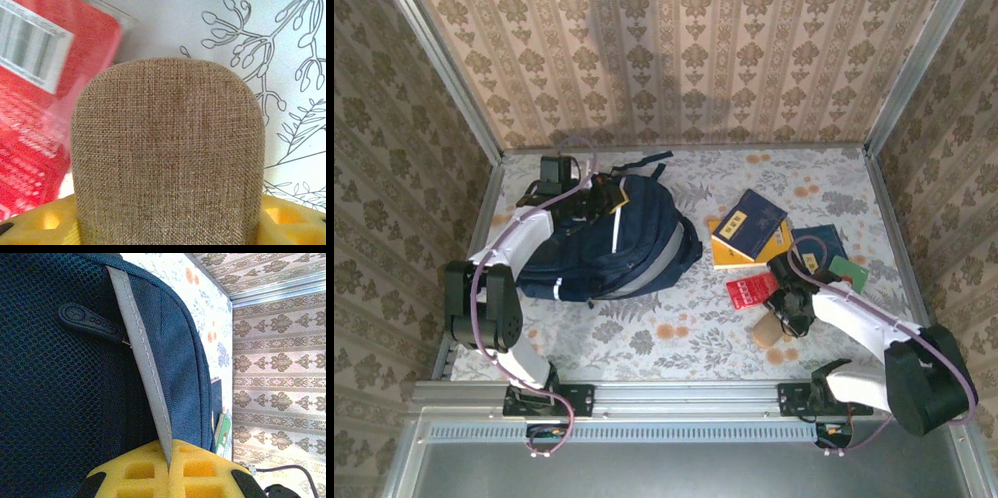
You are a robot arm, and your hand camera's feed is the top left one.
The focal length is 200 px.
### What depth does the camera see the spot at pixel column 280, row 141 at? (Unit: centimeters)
The depth is 8.9 cm.

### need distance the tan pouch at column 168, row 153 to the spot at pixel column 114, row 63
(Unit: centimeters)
About 5.1 cm apart.

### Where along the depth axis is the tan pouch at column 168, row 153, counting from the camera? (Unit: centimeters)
It's about 6.1 cm away.

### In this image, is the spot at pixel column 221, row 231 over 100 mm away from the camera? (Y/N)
N.

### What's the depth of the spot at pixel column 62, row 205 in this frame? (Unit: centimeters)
Depth: 7.5 cm.

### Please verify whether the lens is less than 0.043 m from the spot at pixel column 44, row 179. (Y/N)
N.

